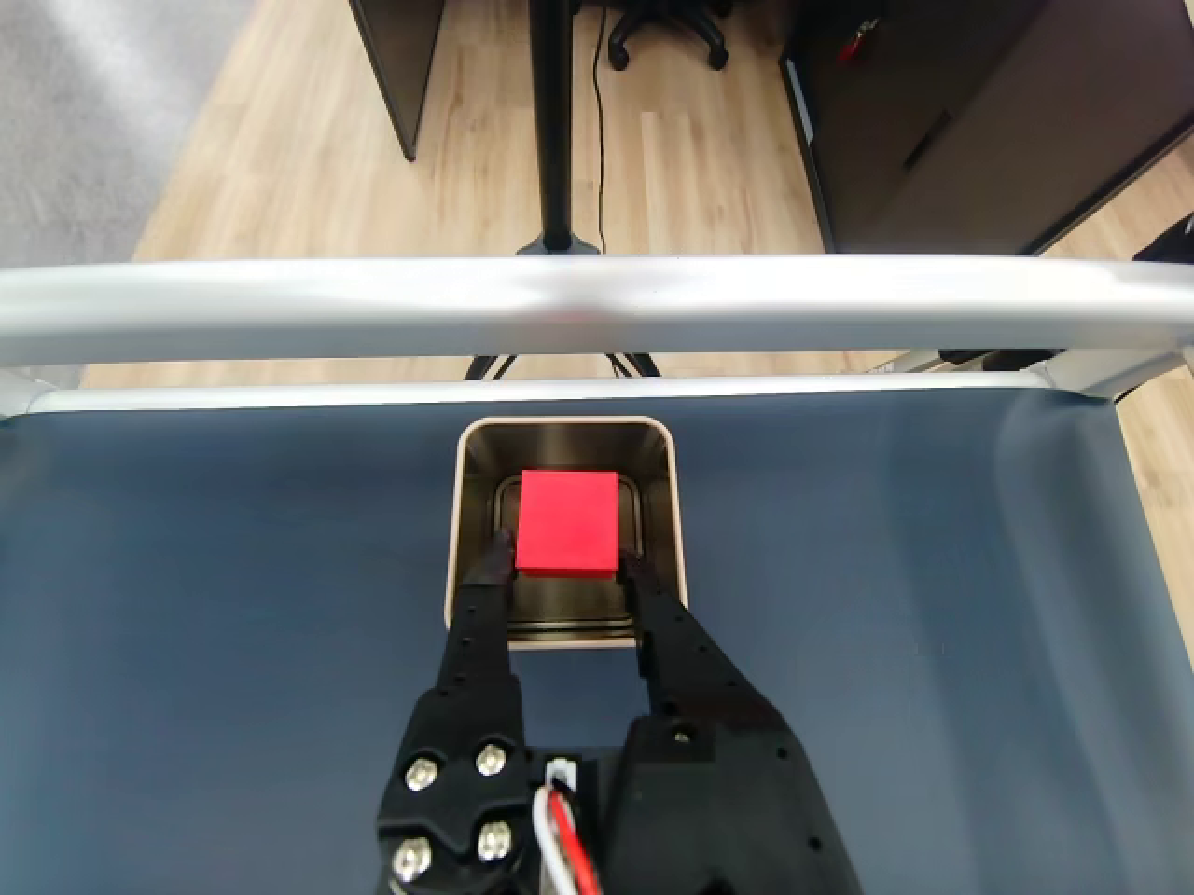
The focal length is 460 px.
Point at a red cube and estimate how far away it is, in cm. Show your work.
Location: (569, 521)
Edges: (567, 470), (567, 577)
Span in pixels = 577 − 470 = 107 px
Physical span ≈ 3.5 cm
Depth = focal length × physical span ÷ span in pixels = 460 × 3.5 ÷ 107 = 15.0 cm
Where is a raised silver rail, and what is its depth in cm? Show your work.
Location: (597, 304)
Edges: (596, 259), (597, 354)
Span in pixels = √((597 − 596)² + (354 − 259)²) = 95 px
Physical span ≈ 3.6 cm
Depth = focal length × physical span ÷ span in pixels = 460 × 3.6 ÷ 95 = 17.4 cm
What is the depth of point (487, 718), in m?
0.087
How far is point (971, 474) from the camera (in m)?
0.245
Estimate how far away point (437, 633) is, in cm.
21.2
